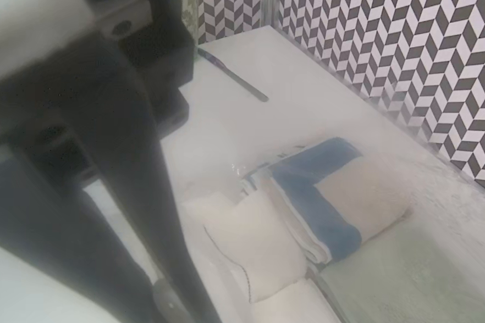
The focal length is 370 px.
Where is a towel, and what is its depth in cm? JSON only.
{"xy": [330, 189], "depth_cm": 54.8}
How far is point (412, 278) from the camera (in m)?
0.47
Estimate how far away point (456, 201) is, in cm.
56.9
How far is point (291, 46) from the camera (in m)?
0.82
